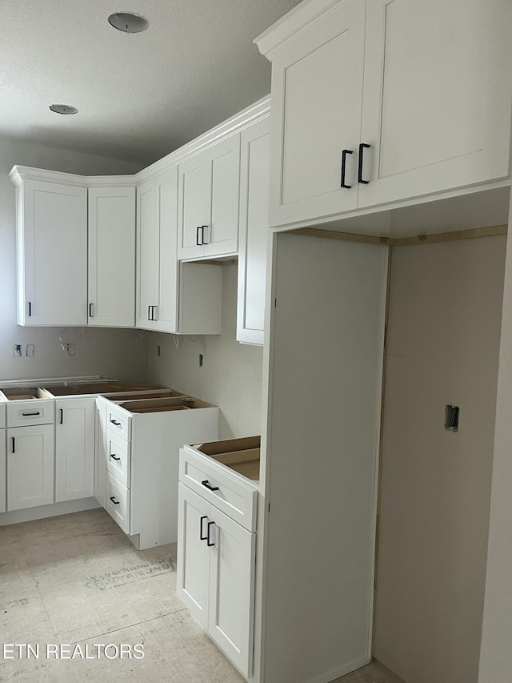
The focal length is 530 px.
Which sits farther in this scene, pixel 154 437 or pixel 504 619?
pixel 154 437

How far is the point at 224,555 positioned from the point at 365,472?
2.25 ft

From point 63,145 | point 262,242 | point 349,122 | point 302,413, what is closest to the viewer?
point 349,122

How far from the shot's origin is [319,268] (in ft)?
6.65

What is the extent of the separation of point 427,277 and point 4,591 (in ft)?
8.79

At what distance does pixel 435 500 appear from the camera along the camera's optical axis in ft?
6.66

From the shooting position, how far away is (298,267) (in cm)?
198

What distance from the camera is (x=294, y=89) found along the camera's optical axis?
1.79m

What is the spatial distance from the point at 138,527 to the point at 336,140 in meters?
2.63

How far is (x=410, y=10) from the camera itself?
1341 mm

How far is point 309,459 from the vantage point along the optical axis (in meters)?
2.06

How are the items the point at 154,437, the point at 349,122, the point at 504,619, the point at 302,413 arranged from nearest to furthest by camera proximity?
1. the point at 504,619
2. the point at 349,122
3. the point at 302,413
4. the point at 154,437

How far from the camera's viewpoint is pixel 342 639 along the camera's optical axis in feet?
7.25

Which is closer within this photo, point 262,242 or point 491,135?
point 491,135

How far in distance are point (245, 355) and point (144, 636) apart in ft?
5.18

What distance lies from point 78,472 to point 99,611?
50.9 inches

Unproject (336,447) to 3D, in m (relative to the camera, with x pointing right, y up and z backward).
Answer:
(0.32, -0.42, -2.12)

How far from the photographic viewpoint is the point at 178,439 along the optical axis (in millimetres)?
3408

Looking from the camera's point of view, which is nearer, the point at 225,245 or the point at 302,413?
the point at 302,413

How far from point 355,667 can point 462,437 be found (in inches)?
45.0

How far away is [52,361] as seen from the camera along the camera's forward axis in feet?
14.1

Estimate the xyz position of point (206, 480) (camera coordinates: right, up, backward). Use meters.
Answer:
(-0.22, -0.61, -2.34)

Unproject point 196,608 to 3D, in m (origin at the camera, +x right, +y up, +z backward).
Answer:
(-0.27, -1.23, -2.43)
